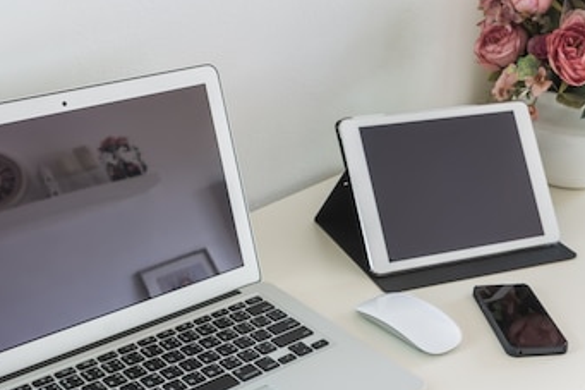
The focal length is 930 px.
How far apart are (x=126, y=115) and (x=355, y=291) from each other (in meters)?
0.32

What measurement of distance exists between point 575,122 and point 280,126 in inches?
16.2

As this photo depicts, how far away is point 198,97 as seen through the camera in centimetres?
99

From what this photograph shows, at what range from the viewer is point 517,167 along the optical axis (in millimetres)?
1165

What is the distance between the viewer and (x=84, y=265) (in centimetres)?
90

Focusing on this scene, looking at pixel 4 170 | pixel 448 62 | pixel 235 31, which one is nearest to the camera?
pixel 4 170

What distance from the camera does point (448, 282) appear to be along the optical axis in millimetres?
1059

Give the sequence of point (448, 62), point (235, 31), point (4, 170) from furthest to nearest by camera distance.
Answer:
1. point (448, 62)
2. point (235, 31)
3. point (4, 170)

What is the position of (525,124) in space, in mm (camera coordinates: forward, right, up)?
(1188, 302, 92)

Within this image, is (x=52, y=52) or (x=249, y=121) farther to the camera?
(x=249, y=121)

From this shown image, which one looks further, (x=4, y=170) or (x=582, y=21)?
(x=582, y=21)

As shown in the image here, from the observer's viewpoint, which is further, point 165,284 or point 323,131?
point 323,131

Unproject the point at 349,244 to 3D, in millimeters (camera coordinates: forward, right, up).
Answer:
(1122, 68, -60)

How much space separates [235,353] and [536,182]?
1.56 feet

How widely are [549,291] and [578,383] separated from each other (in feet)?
0.60

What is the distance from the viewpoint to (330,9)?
1230 millimetres

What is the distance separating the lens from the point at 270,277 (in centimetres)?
107

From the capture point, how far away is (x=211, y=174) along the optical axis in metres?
1.00

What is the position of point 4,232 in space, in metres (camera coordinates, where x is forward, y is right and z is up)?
(0.85, -0.25, -0.03)

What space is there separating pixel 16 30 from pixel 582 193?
0.79 metres

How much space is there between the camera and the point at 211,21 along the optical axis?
43.2 inches

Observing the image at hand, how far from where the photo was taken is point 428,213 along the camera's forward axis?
111cm

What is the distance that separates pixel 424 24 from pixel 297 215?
39cm
